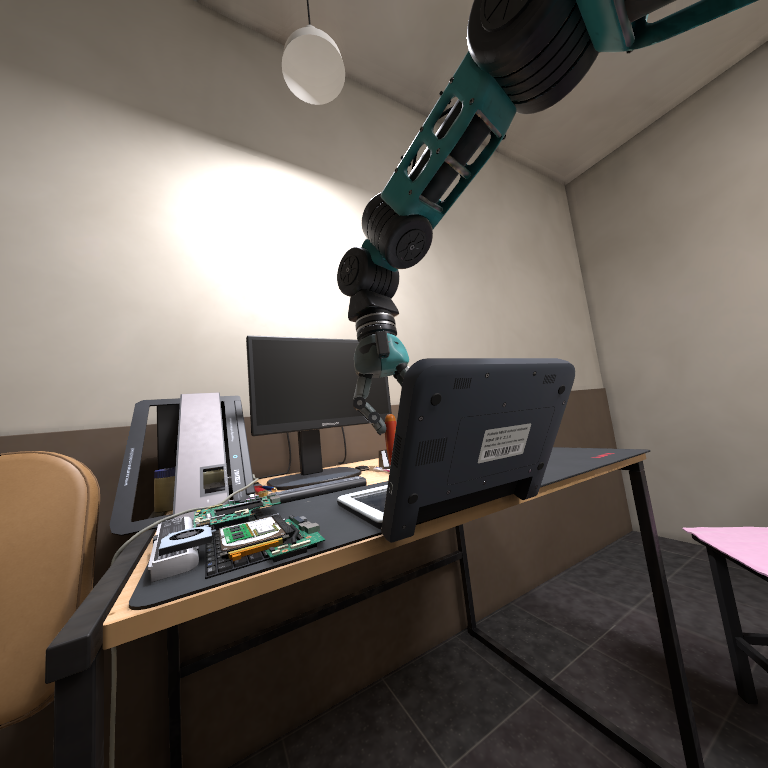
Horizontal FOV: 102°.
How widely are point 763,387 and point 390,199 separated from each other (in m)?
2.208

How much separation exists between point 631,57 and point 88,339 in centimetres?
256.8

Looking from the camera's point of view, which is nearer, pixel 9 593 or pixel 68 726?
pixel 68 726

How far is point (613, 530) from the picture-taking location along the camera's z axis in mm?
1913

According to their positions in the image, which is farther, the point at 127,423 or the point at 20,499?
the point at 127,423

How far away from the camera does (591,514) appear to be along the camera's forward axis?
1.827m

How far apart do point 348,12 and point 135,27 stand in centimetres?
76.8

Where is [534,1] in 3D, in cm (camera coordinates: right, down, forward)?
(12.2, -31.0, 24.9)

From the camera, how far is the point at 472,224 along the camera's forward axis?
172.5 centimetres

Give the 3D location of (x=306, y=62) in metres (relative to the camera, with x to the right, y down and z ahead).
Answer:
(-0.218, -0.905, 0.865)

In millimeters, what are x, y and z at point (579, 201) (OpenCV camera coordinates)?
(1424, -1330, 2240)

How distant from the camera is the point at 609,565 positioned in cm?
163.7

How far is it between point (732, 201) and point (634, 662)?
2190mm

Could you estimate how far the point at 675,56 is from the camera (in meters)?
1.507

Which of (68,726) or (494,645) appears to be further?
(494,645)

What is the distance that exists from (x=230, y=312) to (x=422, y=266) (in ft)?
2.955

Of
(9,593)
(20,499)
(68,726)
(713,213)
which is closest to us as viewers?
(68,726)

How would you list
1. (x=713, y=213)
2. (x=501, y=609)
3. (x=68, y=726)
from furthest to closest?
(x=713, y=213)
(x=501, y=609)
(x=68, y=726)

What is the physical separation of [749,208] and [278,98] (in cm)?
230.4

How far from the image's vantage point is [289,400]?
800 mm

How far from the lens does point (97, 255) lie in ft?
2.893

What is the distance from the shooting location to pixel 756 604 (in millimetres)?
1236

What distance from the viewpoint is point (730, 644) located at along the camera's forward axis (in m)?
0.886
